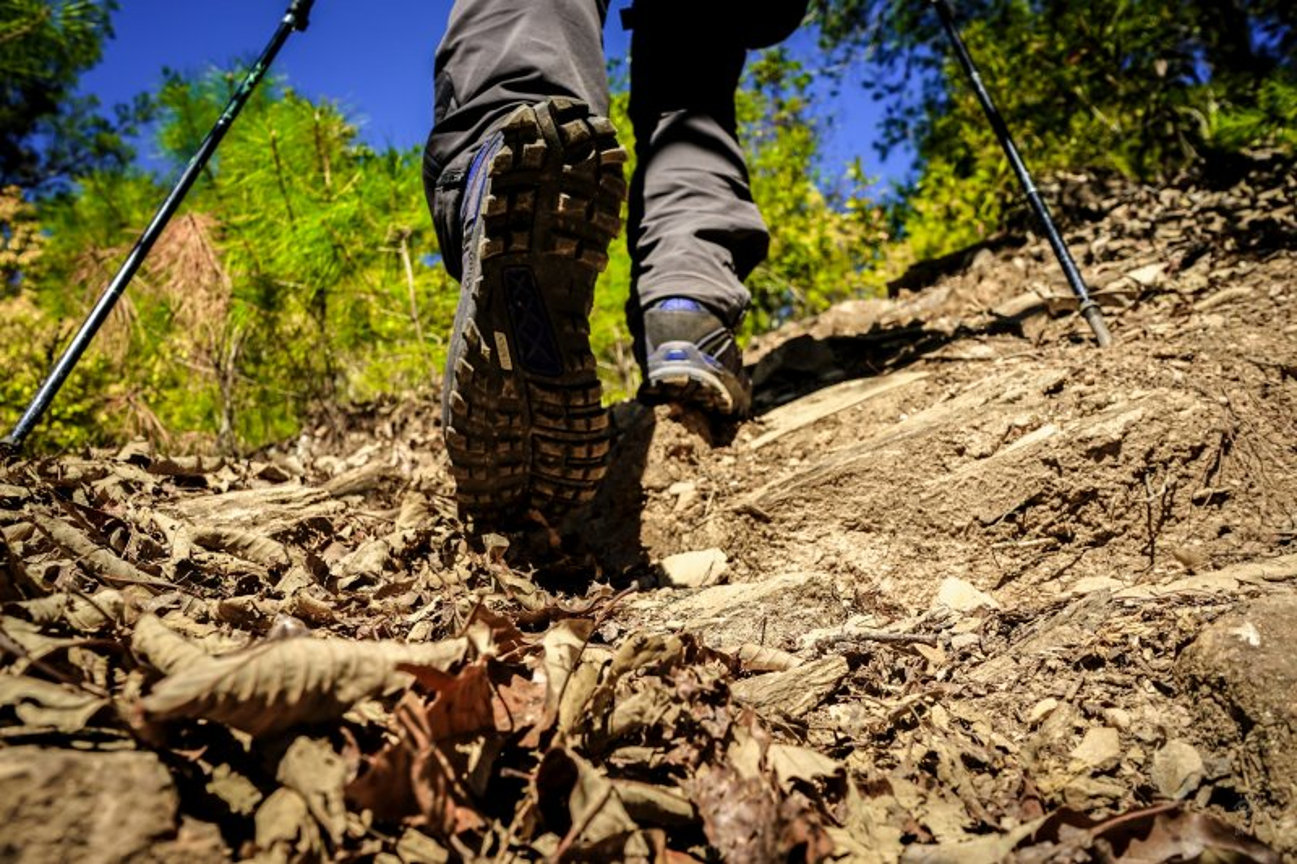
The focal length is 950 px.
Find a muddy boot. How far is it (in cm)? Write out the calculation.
Location: (530, 312)
Opposite edges: (511, 513), (556, 98)
Apparent size = √((556 − 511)² + (513 − 98)²) = 417 px
Real size ≈ 28.0 cm
Depth = focal length × real size ÷ apparent size = 950 × 28.0 ÷ 417 = 63.8 cm
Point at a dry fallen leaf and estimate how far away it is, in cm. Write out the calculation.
Location: (292, 681)
Opposite edges: (143, 704), (464, 652)
Apparent size = √((464 − 143)² + (704 − 652)²) = 325 px
Real size ≈ 12.2 cm
Depth = focal length × real size ÷ apparent size = 950 × 12.2 ÷ 325 = 35.7 cm
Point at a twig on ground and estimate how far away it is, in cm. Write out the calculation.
Location: (874, 637)
Opposite edges: (816, 642), (936, 637)
Apparent size = √((936 − 816)² + (642 − 637)²) = 120 px
Real size ≈ 6.9 cm
Depth = focal length × real size ÷ apparent size = 950 × 6.9 ÷ 120 = 54.6 cm
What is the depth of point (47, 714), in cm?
34.7
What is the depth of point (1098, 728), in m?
0.453
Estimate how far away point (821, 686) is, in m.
0.493
